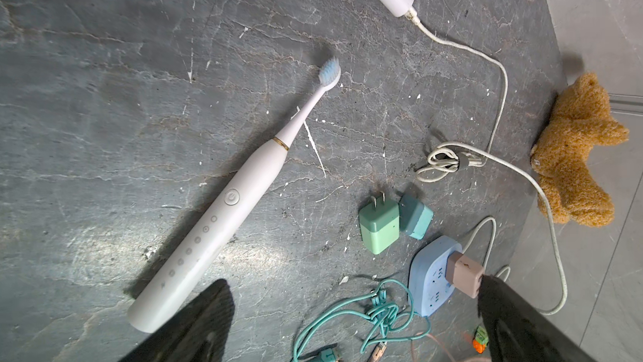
[INFO] farther object (the green adapter at 379,213 | the electric toothbrush at 166,292): the green adapter
[INFO] the brown adapter at 464,271 distance from lens: 14.3 inches
[INFO] the green adapter at 379,213 physical width: 1.7 inches
[INFO] dist the electric toothbrush at 166,292 to the brown adapter at 464,271: 13.6 inches
